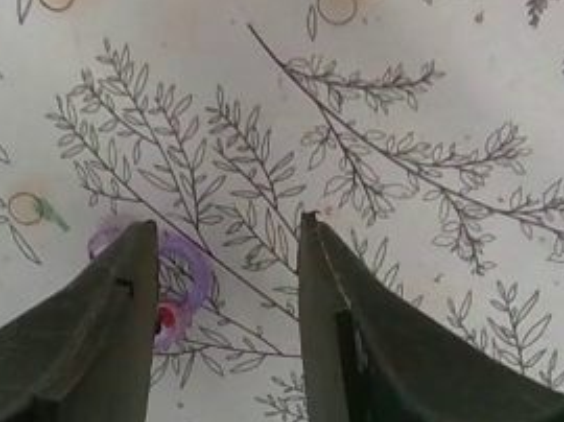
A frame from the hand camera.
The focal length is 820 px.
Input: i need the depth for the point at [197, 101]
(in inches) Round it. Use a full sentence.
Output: The range from the camera to the point at [197, 101] is 7 inches.
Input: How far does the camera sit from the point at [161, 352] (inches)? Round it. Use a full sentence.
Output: Measured from the camera, the point at [161, 352] is 8 inches away.
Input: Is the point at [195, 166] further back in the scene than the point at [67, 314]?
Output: yes
